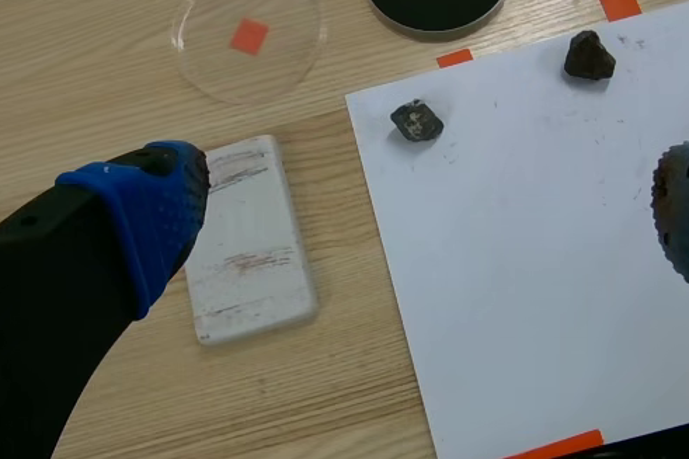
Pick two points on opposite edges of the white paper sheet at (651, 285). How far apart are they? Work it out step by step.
True span ≈ 17.5 cm
Edge pixels: (600, 83), (686, 421)
Span in pixels = √((686 − 600)² + (421 − 83)²) = 349 px
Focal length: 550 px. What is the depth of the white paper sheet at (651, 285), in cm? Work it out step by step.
Distance = focal length × true span / span in pixels = 550 × 17.5 / 349 = 27.6 cm
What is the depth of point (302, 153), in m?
0.311
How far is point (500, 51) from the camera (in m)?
0.317
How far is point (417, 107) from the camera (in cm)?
28.7
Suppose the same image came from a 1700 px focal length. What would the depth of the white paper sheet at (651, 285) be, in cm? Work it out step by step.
Distance = focal length × true span / span in pixels = 1700 × 17.5 / 349 = 85.2 cm
